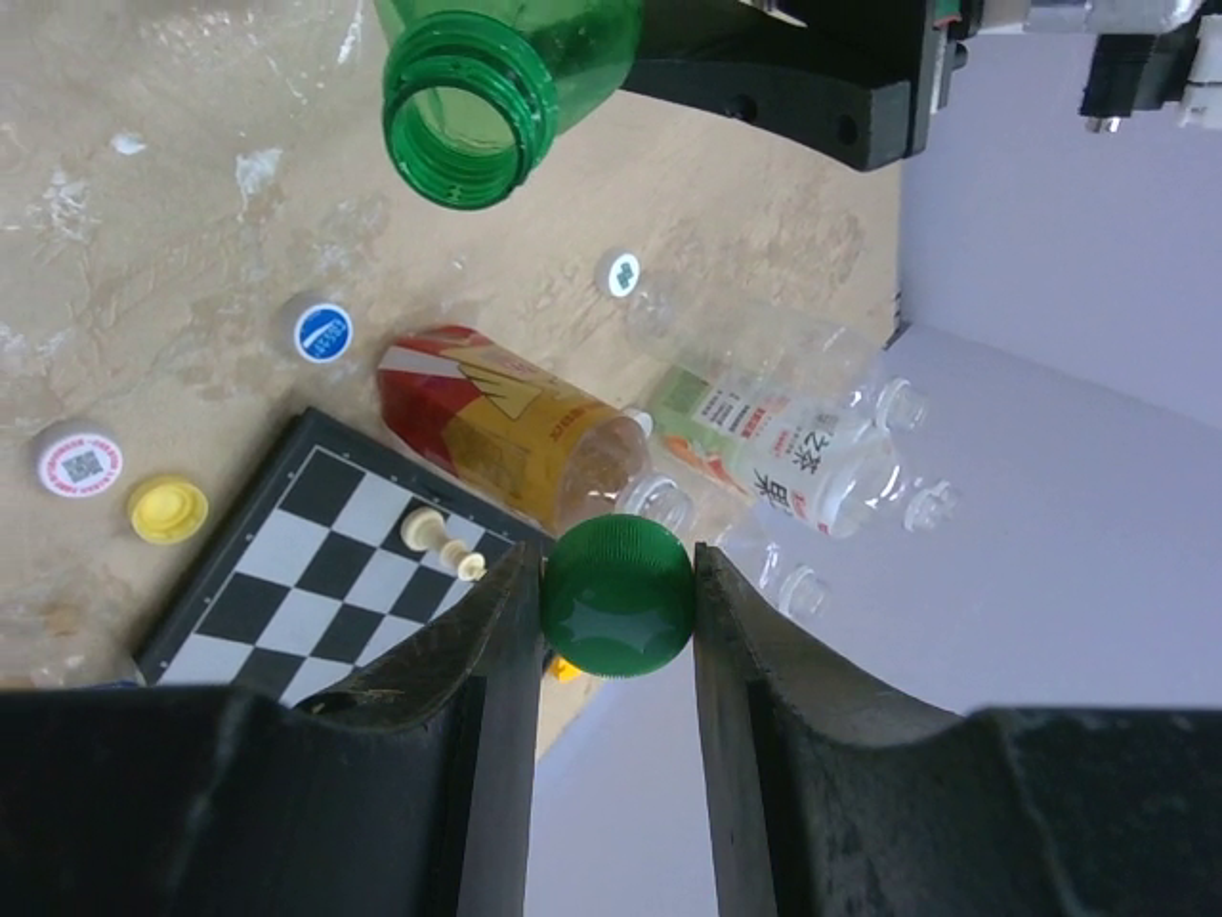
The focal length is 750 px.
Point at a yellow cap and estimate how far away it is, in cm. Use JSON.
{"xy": [167, 507], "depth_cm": 34.0}
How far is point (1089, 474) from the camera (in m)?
0.792
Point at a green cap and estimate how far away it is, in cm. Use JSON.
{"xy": [617, 574], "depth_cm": 12.8}
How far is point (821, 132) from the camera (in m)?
0.192
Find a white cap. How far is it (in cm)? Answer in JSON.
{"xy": [79, 457], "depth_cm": 29.8}
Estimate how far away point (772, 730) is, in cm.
7.0
